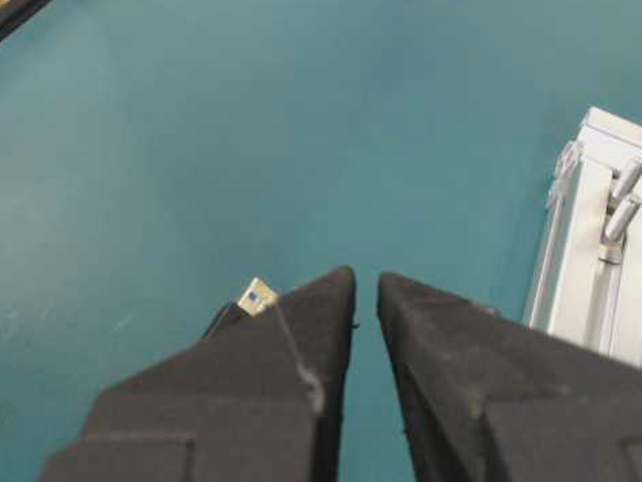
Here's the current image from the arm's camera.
Comparing the spot at pixel 187,204 and the spot at pixel 12,402, the more distant object is the spot at pixel 187,204.
Comparing the spot at pixel 253,181 and the spot at pixel 22,337, the more distant object is the spot at pixel 253,181.
Comparing the spot at pixel 10,182 and the spot at pixel 501,45, the more distant object is the spot at pixel 501,45.
